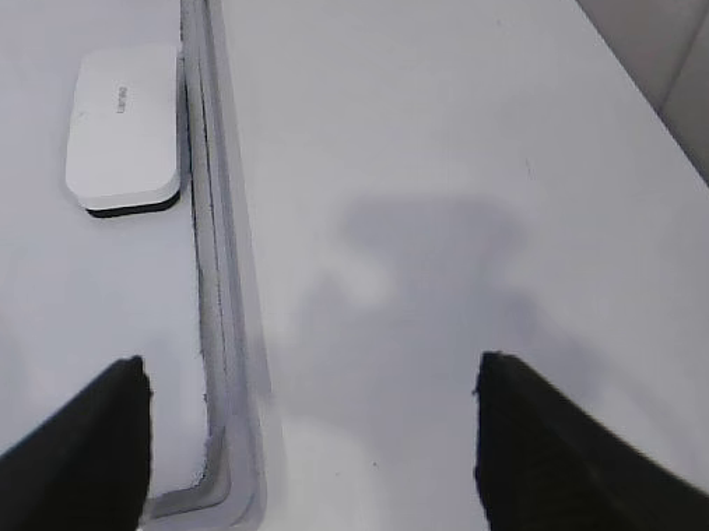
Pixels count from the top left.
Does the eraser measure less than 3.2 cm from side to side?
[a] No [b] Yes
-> a
